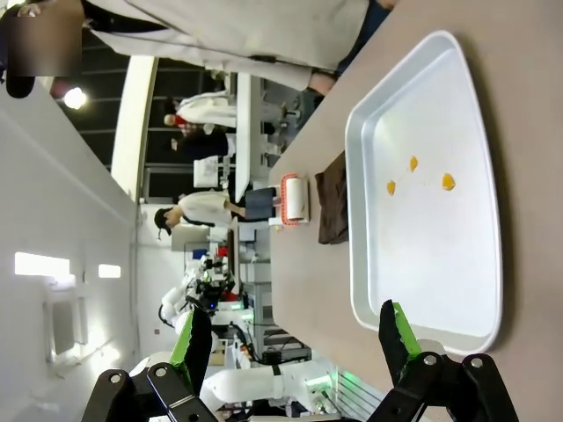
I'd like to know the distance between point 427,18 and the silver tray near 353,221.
0.34 m

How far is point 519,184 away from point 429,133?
0.15 m

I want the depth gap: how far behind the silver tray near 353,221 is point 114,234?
3.83 m

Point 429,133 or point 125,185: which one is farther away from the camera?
point 125,185

